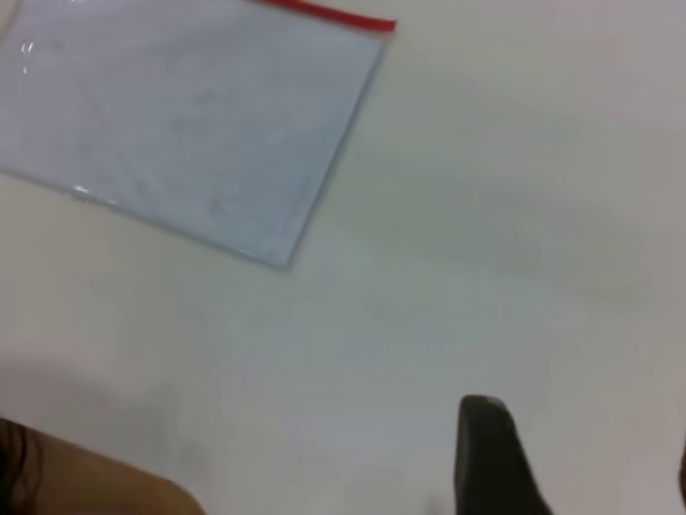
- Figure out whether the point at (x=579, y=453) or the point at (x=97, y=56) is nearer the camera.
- The point at (x=579, y=453).
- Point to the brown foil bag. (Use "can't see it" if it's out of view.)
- can't see it
